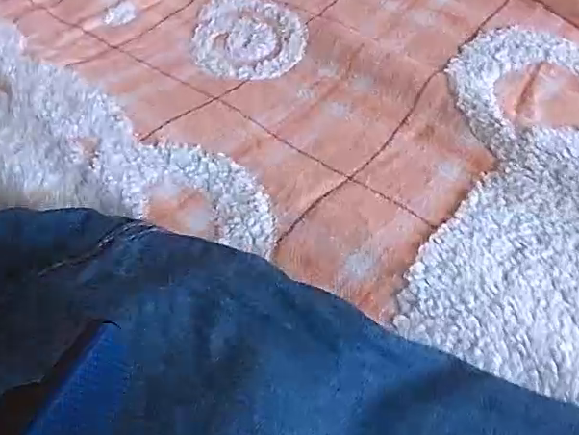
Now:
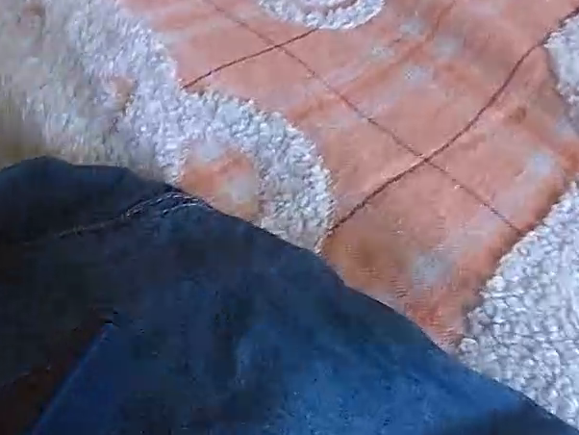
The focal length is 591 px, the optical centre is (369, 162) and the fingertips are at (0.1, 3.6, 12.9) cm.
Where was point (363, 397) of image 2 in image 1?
[318, 369]
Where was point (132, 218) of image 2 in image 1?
[104, 247]
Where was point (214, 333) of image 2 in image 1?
[188, 327]
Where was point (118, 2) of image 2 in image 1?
[75, 73]
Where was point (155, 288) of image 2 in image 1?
[132, 297]
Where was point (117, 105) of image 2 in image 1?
[85, 160]
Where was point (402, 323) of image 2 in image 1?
[344, 307]
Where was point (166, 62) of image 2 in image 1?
[123, 120]
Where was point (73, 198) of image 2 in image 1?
[51, 241]
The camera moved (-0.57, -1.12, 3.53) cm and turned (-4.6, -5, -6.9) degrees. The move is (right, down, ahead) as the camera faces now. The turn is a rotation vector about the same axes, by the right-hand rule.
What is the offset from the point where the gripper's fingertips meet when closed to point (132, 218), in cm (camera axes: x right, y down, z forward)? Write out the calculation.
In image 1: (104, 247)
Lens distortion: large, but it mostly cancels out here
With the camera's turn undone = (104, 247) rotated by (4.6, 5, 6.9) degrees = (160, 169)
Shift in y = 169 - 218 = -49 px
Pixels from centre = 169 - 162 = 7 px
Depth = (focal length · move down - pixels from centre · move ahead) / shift = (591 · (-1.12) - 7 · 3.53) / (-49) = (-661.92 - 24.71) / (-49) = -686.63 / (-49) = 14.0 cm
Right of the camera ≈ -6.0 cm
Down from the camera ≈ 1.4 cm
From the fingertips = (right, down, depth) - fingertips = (-6.0, 1.4, 14.0) - (0.1, 3.6, 12.9) = (-6.1, -2.2, 1.1) cm
Between the fingers? no
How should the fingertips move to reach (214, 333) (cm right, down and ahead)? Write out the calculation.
In image 1: (188, 327)
Lens distortion: large, but it mostly cancels out here
With the camera's turn undone = (188, 327) rotated by (4.6, 5, 6.9) degrees = (231, 255)
Shift in y = 255 - 333 = -78 px
Pixels from centre = 255 - 162 = 93 px
Depth = (focal length · move down - pixels from centre · move ahead) / shift = (591 · (-1.12) - 93 · 3.53) / (-78) = (-661.92 - 328.29) / (-78) = -990.21 / (-78) = 12.7 cm
Right of the camera ≈ -3.5 cm
Down from the camera ≈ 3.9 cm
From the fingertips = (right, down, depth) - fingertips = (-3.5, 3.9, 12.7) - (0.1, 3.6, 12.9) = (-3.6, 0.3, -0.2) cm
Between the fingers? maybe
